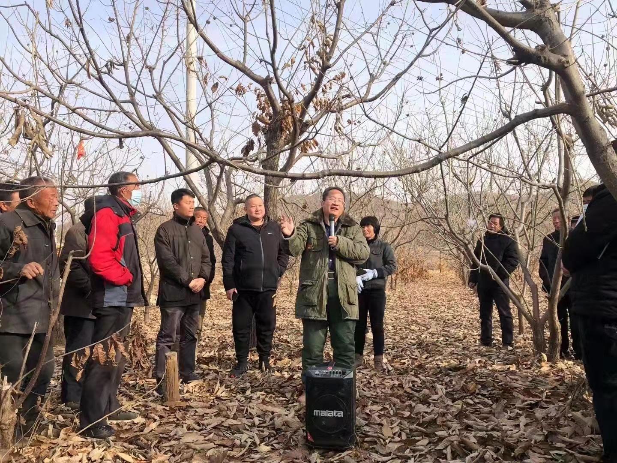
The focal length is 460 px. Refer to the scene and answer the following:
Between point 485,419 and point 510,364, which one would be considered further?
point 510,364

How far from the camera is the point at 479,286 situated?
590cm

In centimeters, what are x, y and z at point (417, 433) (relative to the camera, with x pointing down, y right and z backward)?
(145, 79, -330)

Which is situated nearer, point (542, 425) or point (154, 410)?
point (542, 425)

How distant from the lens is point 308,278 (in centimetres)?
385

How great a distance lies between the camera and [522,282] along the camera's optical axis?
8609 mm

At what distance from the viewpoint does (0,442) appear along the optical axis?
102 inches

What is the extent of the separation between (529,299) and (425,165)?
31.0 ft

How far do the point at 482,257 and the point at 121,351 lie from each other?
187 inches

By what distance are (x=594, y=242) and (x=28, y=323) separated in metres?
3.39

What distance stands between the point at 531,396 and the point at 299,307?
2.04 m

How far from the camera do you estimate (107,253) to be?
312 centimetres

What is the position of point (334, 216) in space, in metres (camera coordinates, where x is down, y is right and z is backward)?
(-0.13, 0.22, -3.91)

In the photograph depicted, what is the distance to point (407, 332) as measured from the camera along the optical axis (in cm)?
732

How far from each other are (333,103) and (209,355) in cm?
343

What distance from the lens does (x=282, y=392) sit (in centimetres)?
417

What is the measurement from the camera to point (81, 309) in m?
3.91

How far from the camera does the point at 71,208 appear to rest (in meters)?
5.83

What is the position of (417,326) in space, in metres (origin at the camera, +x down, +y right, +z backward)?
(1.65, 1.91, -8.01)

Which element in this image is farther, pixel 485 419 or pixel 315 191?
pixel 315 191

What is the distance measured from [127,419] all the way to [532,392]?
3289 mm

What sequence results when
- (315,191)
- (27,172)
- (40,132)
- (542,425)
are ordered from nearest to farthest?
1. (40,132)
2. (542,425)
3. (27,172)
4. (315,191)

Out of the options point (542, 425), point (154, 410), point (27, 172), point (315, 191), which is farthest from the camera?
point (315, 191)
